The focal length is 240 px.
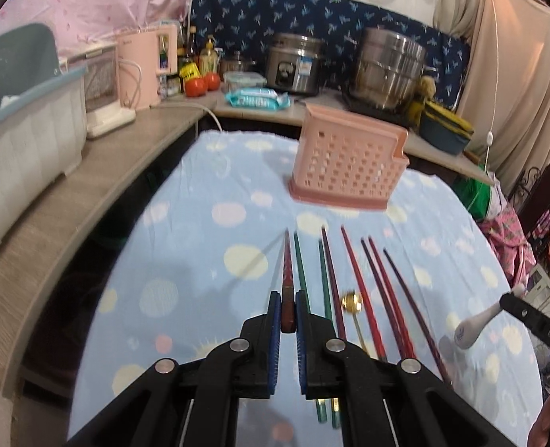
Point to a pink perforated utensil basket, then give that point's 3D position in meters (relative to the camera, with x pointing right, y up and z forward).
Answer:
(346, 157), at (0.106, 0.099, 0.345)

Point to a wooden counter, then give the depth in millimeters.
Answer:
[88,183], 300 millimeters

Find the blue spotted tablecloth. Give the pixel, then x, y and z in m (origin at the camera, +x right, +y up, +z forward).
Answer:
[192, 231], at (-0.111, -0.009, 0.313)

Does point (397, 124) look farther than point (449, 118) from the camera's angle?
Yes

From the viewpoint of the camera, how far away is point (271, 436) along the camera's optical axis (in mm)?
152

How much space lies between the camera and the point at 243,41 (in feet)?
3.23

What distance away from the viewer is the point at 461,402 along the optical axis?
0.117ft

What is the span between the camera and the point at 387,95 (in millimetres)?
750

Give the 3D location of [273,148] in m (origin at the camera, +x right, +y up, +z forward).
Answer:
(-0.004, 0.164, 0.521)

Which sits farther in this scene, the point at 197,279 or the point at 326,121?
the point at 326,121

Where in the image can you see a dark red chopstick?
(287, 270)

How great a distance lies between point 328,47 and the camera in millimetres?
948

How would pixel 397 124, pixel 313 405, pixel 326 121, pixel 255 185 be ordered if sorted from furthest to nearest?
1. pixel 397 124
2. pixel 255 185
3. pixel 326 121
4. pixel 313 405

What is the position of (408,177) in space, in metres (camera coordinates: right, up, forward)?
(0.341, 0.123, 0.552)

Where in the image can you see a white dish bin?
(17, 143)

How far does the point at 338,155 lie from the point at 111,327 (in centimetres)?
37.0

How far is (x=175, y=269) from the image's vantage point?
0.878 ft

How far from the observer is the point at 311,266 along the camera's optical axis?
0.989 feet

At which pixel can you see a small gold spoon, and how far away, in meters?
(353, 304), 0.256 meters

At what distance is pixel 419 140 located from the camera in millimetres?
776

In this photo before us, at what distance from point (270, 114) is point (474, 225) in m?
0.63

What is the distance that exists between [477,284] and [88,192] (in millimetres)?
649

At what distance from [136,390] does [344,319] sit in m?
0.24
